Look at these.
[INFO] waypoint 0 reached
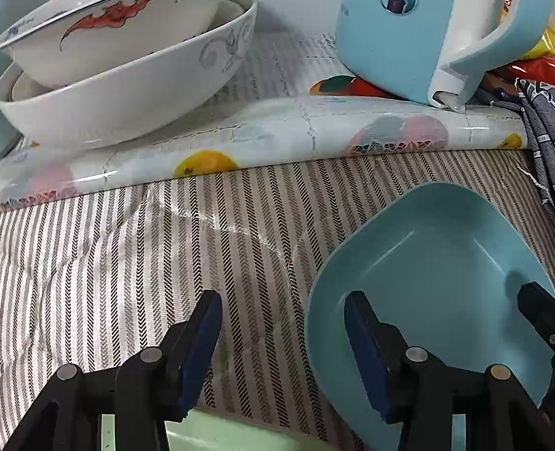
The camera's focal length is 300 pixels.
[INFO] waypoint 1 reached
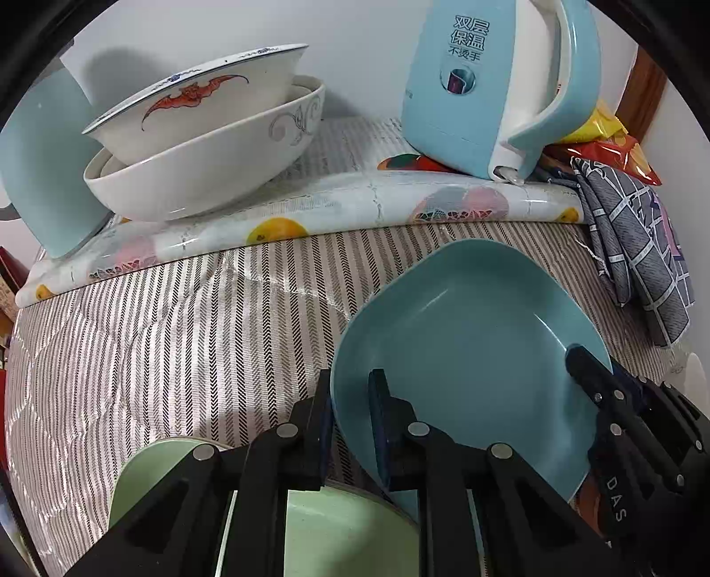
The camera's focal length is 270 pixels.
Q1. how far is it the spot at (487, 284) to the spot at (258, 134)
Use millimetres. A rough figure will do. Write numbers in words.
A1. One hundred fifty millimetres.

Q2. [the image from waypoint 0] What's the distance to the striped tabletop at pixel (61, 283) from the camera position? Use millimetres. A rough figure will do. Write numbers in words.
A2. One hundred thirty-six millimetres.

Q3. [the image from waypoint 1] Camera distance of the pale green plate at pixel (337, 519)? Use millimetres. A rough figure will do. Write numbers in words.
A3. Eighty-six millimetres.

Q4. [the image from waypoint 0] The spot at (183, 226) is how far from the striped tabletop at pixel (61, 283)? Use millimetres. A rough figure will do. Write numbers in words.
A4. Eighty-three millimetres.

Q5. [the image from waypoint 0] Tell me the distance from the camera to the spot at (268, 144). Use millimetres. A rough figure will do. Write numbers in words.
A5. One hundred sixty-four millimetres.

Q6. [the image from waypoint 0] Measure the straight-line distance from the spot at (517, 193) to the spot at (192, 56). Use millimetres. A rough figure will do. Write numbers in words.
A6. Two hundred fifty-four millimetres.

